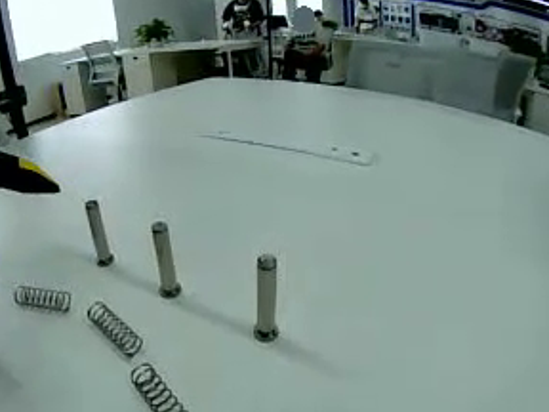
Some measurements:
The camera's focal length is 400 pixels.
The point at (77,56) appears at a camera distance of 176.1 inches.
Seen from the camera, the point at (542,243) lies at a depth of 14.8 inches.
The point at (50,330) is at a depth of 9.7 inches.
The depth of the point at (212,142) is 25.4 inches.
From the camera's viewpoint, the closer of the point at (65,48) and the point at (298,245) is the point at (298,245).
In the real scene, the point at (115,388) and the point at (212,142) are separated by 19.2 inches, point to point.
